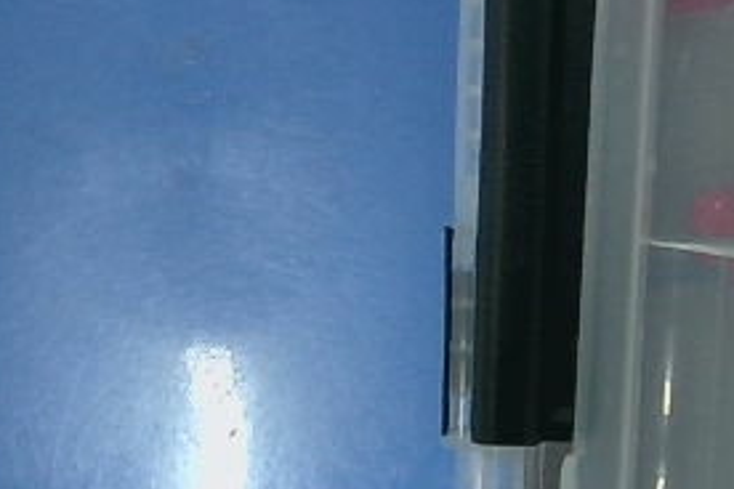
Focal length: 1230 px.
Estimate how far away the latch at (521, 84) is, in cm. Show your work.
Actual span ≈ 2.8 cm
Edges: (483, 83), (590, 87)
Span in the image = √((590 - 483)² + (87 - 83)²) = 107 px
Distance from the camera = focal length × actual span / span in the image = 1230 × 2.8 / 107 = 32.2 cm
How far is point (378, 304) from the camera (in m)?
0.473
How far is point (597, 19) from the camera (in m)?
0.305
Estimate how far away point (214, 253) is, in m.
0.470
